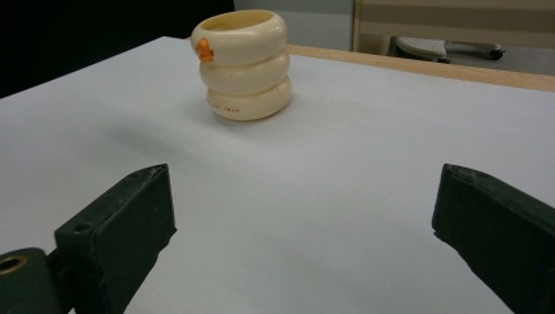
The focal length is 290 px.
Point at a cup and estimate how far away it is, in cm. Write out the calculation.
Position in the image: (242, 64)
Edge pixels: (199, 71), (288, 60)
Size in pixels = √((288 - 199)² + (71 - 60)²) = 90 px
Real size ≈ 9.5 cm
Distance = focal length × real size / size in pixels = 290 × 9.5 / 90 = 30.6 cm
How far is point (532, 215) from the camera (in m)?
0.06
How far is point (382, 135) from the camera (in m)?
0.28
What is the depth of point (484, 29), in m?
1.14
